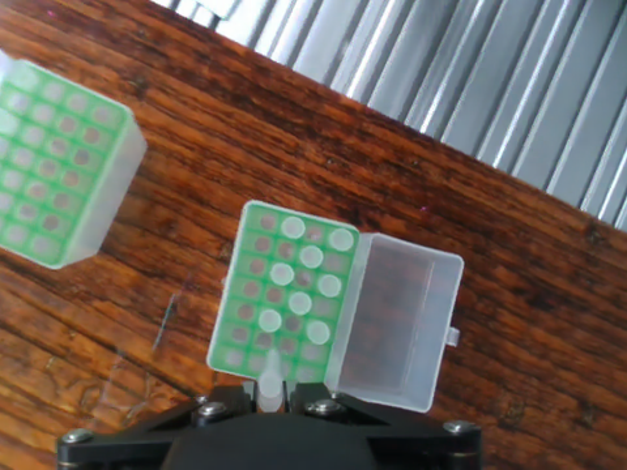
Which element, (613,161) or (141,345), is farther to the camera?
(613,161)

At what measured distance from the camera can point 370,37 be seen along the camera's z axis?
0.57m

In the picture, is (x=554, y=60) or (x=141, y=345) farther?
(x=554, y=60)

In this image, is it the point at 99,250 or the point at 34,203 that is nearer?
the point at 34,203

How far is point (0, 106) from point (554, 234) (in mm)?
504

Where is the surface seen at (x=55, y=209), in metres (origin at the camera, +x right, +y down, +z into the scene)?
(-0.178, -0.018, 0.400)

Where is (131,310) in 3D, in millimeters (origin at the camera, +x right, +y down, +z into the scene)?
(-168, 69, 537)

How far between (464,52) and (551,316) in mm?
274

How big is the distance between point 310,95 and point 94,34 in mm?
206

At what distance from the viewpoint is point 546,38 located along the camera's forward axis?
602mm

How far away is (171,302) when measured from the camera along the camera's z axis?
1.781 ft

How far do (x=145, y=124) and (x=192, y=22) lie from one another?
0.346ft

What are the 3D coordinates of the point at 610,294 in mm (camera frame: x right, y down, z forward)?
(295, 59, 609)

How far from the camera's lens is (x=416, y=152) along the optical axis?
578mm

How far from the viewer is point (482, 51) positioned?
0.59 m

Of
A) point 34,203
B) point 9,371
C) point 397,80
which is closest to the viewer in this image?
point 34,203

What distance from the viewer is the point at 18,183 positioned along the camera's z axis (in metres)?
0.40

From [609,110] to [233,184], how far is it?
385mm

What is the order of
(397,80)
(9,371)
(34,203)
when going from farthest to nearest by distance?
(397,80) > (9,371) > (34,203)

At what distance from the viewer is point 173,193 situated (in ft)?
1.78

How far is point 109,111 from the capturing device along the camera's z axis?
0.41 meters

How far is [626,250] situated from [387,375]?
27.3cm

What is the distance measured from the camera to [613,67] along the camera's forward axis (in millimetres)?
613
